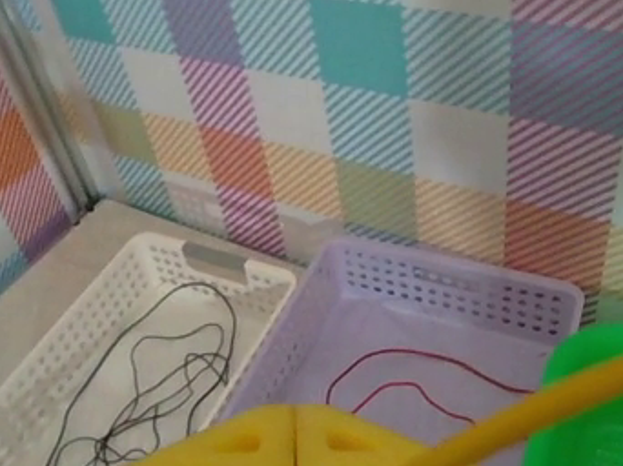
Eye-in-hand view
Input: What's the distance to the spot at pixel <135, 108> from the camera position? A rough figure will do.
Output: That's 83 centimeters.
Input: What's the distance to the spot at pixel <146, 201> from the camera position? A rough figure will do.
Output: That's 96 centimeters.
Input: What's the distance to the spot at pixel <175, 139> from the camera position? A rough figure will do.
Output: That's 84 centimeters.
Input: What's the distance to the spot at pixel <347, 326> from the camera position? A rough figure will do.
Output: That's 77 centimeters.
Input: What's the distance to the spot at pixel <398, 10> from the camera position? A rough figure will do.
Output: That's 56 centimeters.
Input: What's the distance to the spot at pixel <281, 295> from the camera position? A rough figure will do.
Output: That's 75 centimeters.
